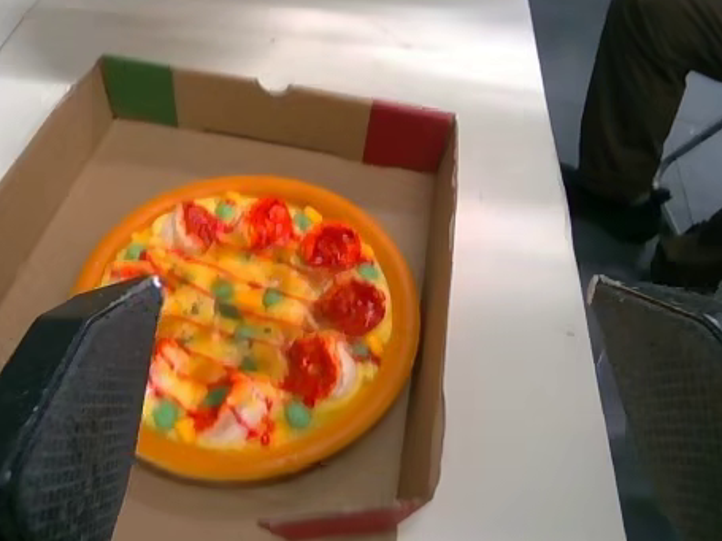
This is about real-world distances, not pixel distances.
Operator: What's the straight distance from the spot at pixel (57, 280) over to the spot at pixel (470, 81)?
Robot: 31.3 centimetres
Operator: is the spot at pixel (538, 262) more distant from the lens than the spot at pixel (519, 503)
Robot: yes
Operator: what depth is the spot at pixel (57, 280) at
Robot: 32.2 centimetres
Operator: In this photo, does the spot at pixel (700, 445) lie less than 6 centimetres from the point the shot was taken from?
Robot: no
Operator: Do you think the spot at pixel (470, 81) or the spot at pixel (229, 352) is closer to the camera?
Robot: the spot at pixel (229, 352)
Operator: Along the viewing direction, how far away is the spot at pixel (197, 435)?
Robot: 27.2 centimetres
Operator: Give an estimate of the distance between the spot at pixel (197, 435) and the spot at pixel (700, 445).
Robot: 22.8 centimetres
